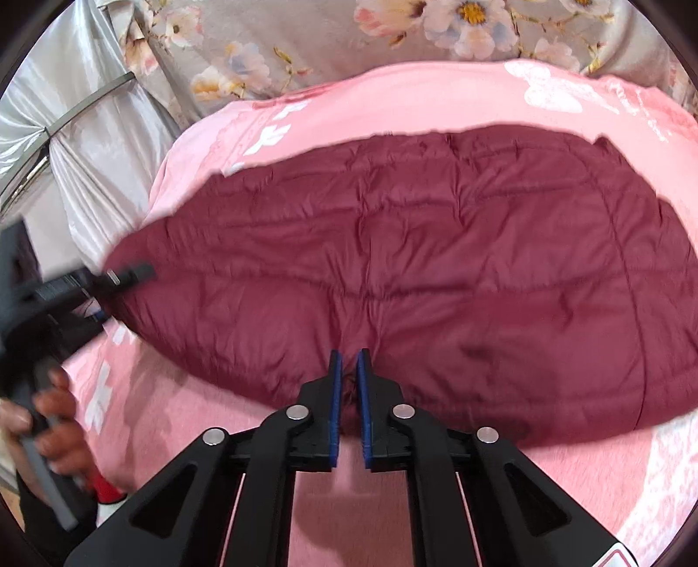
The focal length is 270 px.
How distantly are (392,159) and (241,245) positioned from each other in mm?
162

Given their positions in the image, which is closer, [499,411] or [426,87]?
[499,411]

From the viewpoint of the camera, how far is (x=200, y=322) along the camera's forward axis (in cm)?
16.0

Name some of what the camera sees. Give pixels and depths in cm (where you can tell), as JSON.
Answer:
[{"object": "dark red quilted jacket", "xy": [415, 271], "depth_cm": 15.6}, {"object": "pink blanket", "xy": [393, 96], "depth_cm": 40.2}, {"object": "silvery curtain", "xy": [100, 122]}]

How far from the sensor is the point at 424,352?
125 mm

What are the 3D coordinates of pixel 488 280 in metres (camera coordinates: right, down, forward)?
(0.081, -0.009, 0.144)

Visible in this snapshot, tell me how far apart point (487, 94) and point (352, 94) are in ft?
0.945

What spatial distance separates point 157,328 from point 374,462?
18.1 cm

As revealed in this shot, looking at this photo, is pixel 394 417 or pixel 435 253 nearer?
pixel 394 417

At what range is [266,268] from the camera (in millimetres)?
186

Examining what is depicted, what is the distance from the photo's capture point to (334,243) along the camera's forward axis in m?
0.185

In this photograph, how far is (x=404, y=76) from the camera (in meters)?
0.437

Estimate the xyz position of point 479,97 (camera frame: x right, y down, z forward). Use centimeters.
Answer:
(21.1, -32.4, 31.7)

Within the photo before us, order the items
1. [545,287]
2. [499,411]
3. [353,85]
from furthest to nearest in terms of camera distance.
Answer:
[353,85] → [545,287] → [499,411]

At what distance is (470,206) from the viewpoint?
181mm

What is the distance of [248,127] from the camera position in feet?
1.869

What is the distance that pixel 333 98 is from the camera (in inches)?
19.93

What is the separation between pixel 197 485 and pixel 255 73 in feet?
2.833
